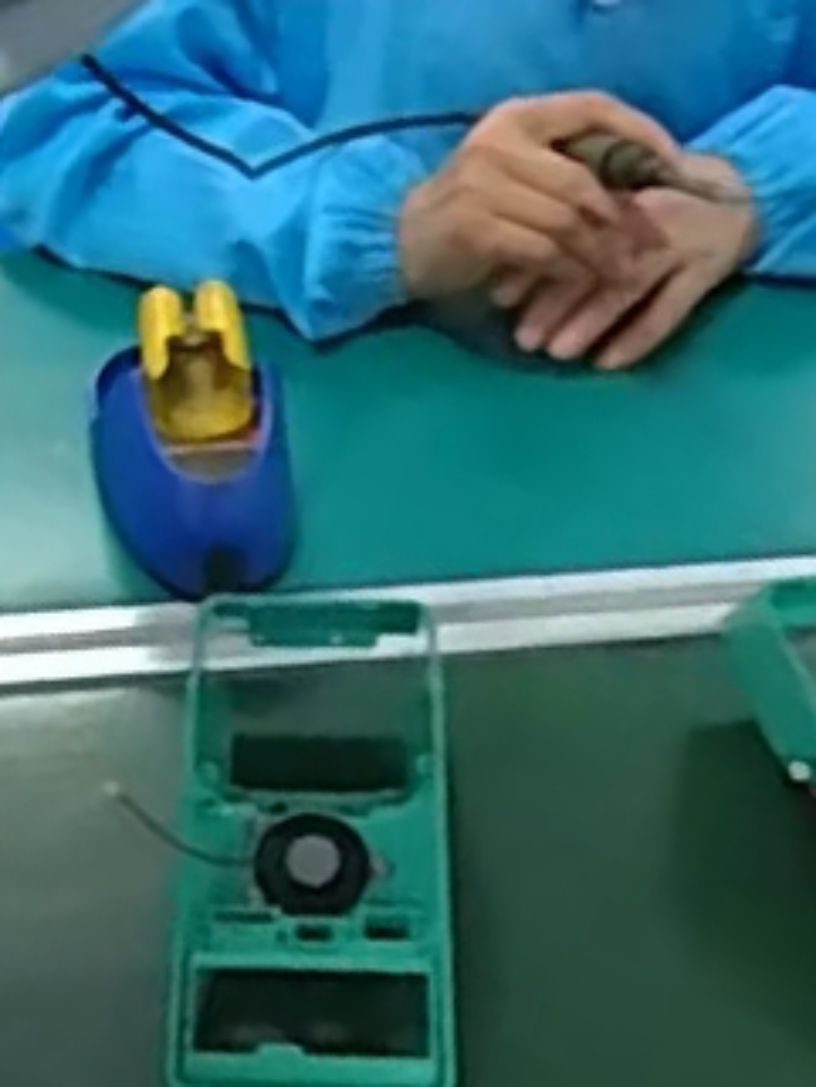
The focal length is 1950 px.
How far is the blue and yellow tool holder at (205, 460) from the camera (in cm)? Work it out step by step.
Opposite edges: (164, 286), (214, 596)
Real span ≈ 12.2 cm
Span in pixels = √((214 - 164)² + (596 - 286)²) = 314 px
Depth = focal length · real span / span in pixels = 1950 · 12.2 / 314 = 75.8 cm
